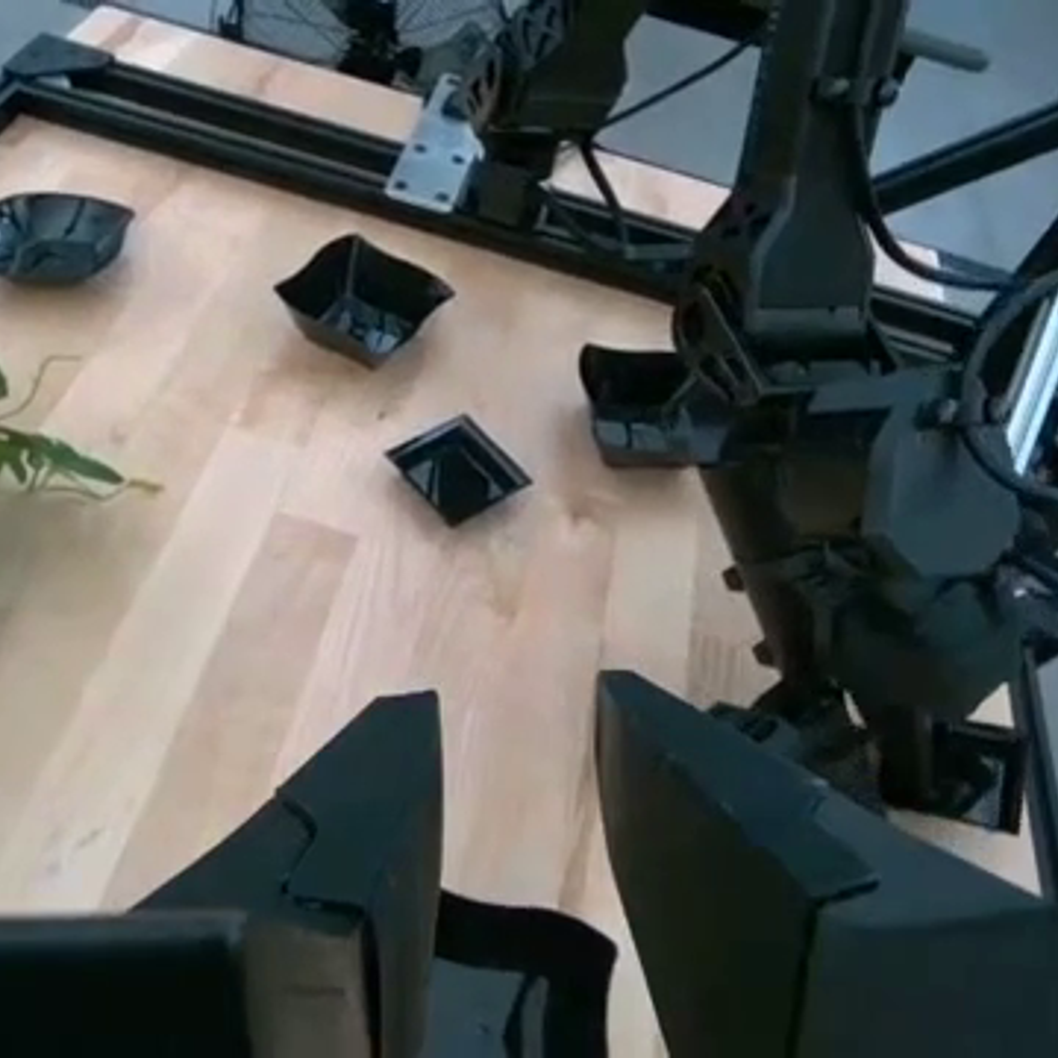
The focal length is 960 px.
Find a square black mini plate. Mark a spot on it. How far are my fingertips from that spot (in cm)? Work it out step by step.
Where the fingertips would meet: pixel (507, 704), depth ≈ 11.0 cm
Square black mini plate: pixel (454, 465), depth ≈ 55.0 cm
Forward = object depth - fingertip depth = 55.0 - 11.0 = 44.0 cm
Right of the fingertips ≈ 1.0 cm
Down from the fingertips ≈ -6.1 cm
Total distance = √(forward² + right² + down²) = √(44.0² + 1.0² + (-6.1)²) = 44.4 cm
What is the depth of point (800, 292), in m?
0.39
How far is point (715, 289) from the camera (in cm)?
40.2
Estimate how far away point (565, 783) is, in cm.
45.4
